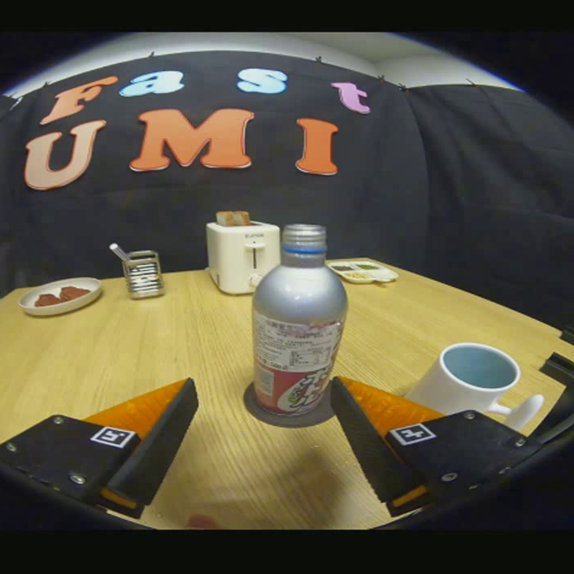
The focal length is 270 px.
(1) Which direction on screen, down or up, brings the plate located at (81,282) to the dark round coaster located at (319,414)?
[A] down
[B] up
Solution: [A] down
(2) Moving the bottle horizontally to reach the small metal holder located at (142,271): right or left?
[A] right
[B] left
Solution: [B] left
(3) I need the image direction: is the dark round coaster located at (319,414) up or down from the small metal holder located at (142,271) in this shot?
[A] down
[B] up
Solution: [A] down
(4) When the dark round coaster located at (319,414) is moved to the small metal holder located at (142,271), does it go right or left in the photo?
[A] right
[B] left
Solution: [B] left
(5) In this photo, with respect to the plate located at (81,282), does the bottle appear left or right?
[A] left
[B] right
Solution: [B] right
